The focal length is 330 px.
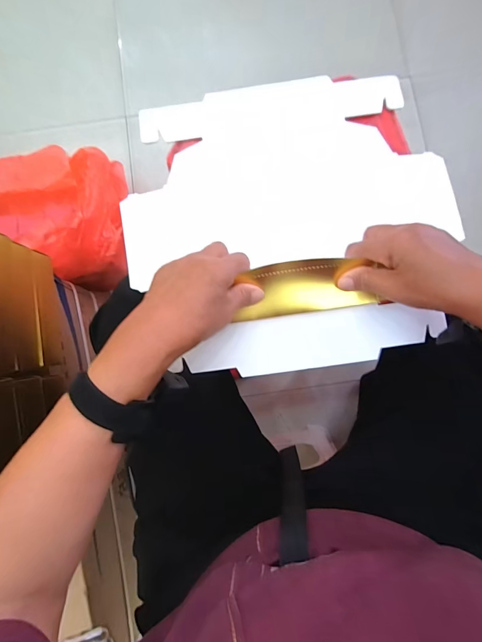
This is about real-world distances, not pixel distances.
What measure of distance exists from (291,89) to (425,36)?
1.09m

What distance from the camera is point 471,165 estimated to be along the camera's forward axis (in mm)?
1105

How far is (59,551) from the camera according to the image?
0.776 ft

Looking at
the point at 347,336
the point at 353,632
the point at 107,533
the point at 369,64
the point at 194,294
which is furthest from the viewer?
the point at 369,64

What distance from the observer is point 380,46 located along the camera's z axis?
2.946 feet

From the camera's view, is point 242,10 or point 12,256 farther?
point 242,10

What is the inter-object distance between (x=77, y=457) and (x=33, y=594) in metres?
0.10

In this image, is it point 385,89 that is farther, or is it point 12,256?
point 12,256

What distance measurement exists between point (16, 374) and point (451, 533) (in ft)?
1.91

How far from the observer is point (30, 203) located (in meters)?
0.81

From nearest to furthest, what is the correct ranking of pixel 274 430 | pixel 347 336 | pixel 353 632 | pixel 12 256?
pixel 353 632, pixel 347 336, pixel 12 256, pixel 274 430

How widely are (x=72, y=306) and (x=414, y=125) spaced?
0.98m

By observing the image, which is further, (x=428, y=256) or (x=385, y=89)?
(x=385, y=89)

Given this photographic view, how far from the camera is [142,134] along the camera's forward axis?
38.9cm

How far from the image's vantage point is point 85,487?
24.6cm

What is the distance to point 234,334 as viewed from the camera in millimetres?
362

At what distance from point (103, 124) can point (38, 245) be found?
1.697 ft

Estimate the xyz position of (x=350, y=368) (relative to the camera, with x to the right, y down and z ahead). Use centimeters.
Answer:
(26.3, 11.4, 78.2)

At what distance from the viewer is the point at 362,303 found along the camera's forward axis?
1.173 ft

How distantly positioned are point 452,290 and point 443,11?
4.237ft

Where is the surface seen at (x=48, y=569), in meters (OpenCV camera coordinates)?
(-0.136, 0.176, 0.232)

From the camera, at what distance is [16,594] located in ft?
0.73

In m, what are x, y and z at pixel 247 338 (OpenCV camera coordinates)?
(0.008, 0.019, 0.364)
